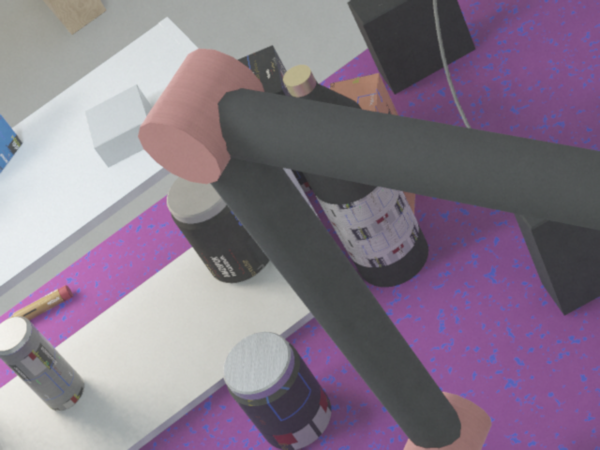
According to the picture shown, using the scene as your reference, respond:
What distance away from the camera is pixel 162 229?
5.482 feet

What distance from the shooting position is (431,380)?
1.09 metres

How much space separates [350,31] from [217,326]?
1.85 m

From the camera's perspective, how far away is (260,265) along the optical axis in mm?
1527

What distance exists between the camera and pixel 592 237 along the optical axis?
127.7cm

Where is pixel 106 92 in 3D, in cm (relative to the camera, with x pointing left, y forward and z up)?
(21.1, 136.4, 14.4)

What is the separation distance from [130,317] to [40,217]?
1.080 ft

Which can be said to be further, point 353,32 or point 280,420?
point 353,32

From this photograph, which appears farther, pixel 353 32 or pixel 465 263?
pixel 353 32

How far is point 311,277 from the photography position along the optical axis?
95.1cm

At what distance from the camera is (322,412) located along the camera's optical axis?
1353 millimetres

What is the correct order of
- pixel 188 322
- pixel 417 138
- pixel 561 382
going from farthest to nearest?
pixel 188 322 > pixel 561 382 > pixel 417 138

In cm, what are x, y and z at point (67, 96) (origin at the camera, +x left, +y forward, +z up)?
(25.8, 138.7, 14.3)

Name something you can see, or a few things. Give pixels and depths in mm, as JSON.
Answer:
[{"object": "jar", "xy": [215, 232], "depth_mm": 1464}, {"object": "marker", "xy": [44, 304], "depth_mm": 1642}]

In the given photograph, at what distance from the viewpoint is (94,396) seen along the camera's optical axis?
4.967ft

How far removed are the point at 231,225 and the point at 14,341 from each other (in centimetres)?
28.1

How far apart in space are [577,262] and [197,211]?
437 millimetres

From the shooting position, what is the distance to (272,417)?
4.311ft
